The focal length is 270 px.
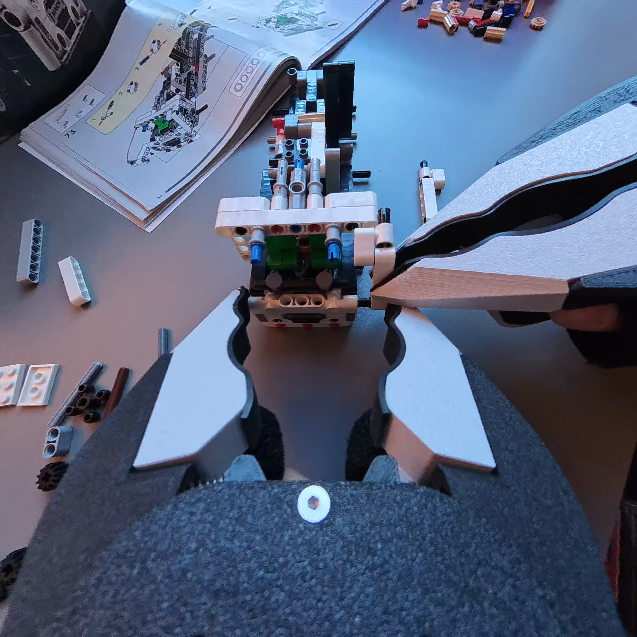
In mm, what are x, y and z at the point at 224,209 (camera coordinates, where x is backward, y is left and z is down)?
(-117, 41, -48)

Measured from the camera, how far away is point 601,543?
0.392 ft

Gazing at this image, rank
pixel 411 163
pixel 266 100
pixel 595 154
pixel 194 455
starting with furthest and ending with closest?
pixel 266 100, pixel 411 163, pixel 595 154, pixel 194 455

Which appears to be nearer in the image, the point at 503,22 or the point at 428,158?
the point at 428,158

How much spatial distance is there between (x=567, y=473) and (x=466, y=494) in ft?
0.407

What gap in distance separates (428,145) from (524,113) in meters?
0.083

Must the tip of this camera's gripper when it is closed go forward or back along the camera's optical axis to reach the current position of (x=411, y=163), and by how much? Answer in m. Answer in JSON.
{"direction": "forward", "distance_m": 0.050}

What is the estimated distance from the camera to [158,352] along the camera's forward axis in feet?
0.526

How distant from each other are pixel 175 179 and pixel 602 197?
0.819 ft

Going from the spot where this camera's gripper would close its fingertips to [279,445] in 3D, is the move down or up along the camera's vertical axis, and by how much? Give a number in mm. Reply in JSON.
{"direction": "down", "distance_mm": 82}

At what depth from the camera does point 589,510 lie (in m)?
0.124

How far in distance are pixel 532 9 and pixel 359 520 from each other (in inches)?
17.36

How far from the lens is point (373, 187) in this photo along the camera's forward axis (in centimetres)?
19.7

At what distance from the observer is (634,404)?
0.138 meters

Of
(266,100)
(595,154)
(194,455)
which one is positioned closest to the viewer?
(194,455)

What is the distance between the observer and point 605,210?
7.8 centimetres

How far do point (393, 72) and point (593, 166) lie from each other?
0.230 metres

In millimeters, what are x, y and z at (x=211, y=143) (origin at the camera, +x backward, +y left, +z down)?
(-216, 87, -141)

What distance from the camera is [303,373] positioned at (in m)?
0.155

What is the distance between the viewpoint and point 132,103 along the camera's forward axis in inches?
9.39

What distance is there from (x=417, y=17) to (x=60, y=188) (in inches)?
14.42

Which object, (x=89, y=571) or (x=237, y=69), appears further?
(x=237, y=69)

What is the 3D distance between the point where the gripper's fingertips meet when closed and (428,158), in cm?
14.6

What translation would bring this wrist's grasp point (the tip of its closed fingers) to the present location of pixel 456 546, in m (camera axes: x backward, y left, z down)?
(0.108, -0.023, 0.052)

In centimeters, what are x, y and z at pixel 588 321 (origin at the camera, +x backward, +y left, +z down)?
(-8.7, -8.8, 0.1)

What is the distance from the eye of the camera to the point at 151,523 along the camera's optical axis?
4.7cm

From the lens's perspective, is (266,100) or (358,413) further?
(266,100)
